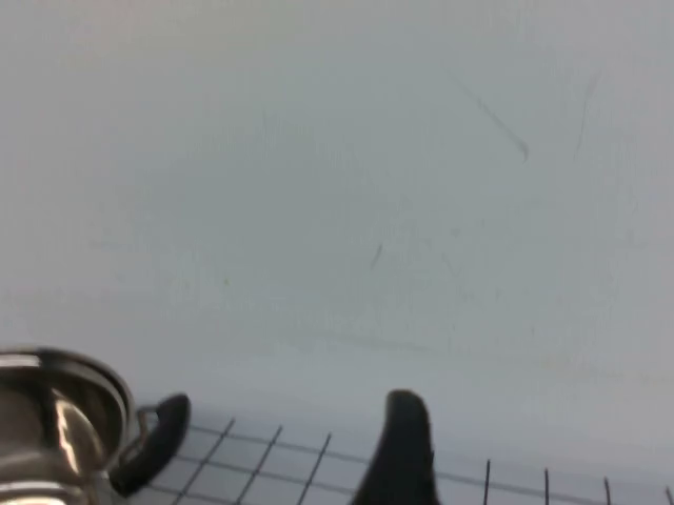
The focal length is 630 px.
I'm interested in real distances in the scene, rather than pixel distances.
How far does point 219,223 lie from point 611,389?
345 millimetres

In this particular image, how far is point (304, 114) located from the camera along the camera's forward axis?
1.620 feet

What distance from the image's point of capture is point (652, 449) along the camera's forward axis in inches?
20.08

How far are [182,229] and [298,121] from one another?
14.8 centimetres

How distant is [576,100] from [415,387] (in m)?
0.264

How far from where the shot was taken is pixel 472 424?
0.548 m

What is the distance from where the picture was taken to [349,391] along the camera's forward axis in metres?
0.571

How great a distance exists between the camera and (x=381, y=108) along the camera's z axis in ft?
1.562

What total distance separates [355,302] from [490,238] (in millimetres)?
124

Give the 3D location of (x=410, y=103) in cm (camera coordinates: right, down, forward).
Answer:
(6.1, -11.6, 46.9)

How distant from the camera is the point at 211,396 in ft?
2.023

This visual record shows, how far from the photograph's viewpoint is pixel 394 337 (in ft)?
1.759

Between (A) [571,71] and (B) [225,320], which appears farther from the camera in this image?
(B) [225,320]

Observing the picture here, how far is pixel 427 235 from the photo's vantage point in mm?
499

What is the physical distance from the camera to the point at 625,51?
1.388 ft

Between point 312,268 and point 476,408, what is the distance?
0.603ft

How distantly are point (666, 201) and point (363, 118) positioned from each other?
221mm

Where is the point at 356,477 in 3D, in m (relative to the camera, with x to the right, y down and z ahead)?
(0.024, 0.180, 0.527)

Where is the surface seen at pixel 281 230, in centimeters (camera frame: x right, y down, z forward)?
(-3.9, -2.5, 53.3)
